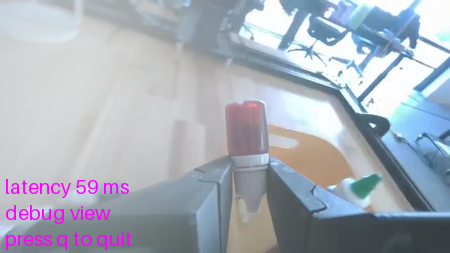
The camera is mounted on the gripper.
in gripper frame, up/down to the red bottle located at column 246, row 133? 0.018 m up
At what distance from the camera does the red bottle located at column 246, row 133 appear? 0.098 m
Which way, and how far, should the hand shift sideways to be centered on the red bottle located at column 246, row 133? 0.003 m left
